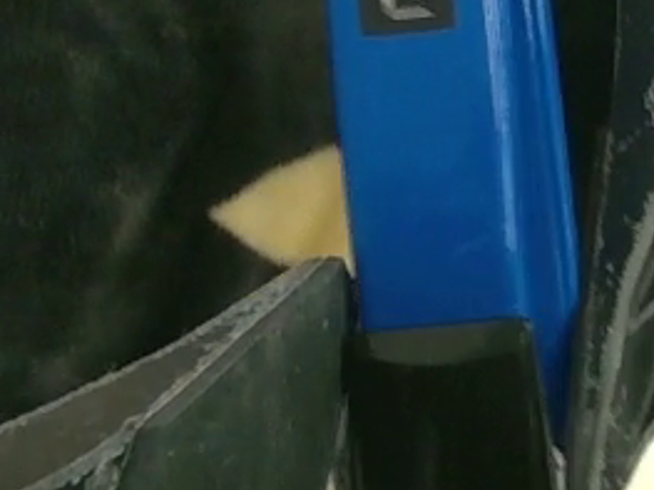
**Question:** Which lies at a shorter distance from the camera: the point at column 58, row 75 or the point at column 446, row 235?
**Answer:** The point at column 446, row 235

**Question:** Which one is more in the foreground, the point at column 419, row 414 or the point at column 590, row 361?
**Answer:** The point at column 419, row 414

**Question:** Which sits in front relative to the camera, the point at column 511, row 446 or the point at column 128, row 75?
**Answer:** The point at column 511, row 446

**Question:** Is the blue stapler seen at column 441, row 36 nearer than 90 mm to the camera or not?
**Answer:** No

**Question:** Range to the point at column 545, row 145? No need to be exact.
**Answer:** 160 mm

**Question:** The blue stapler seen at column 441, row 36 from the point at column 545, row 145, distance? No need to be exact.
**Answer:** 27 mm

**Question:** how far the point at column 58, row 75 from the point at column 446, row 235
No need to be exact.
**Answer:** 198 mm

